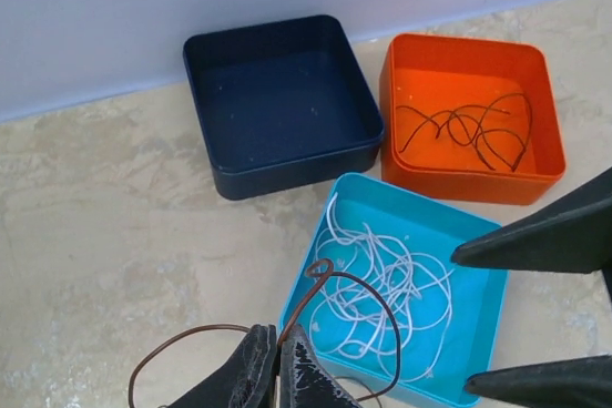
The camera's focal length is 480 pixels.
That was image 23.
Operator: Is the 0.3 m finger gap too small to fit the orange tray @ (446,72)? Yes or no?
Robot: No.
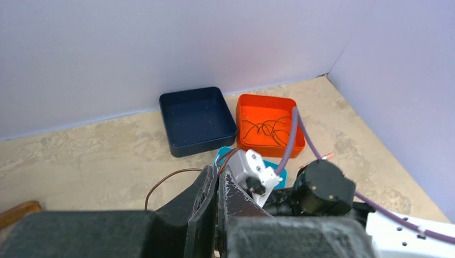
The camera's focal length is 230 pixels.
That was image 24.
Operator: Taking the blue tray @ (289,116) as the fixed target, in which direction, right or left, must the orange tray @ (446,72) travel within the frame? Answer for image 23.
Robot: Left.
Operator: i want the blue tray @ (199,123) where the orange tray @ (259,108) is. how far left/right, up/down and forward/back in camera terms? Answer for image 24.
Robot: 0.188 m to the right, 0.052 m up, 0.072 m forward.
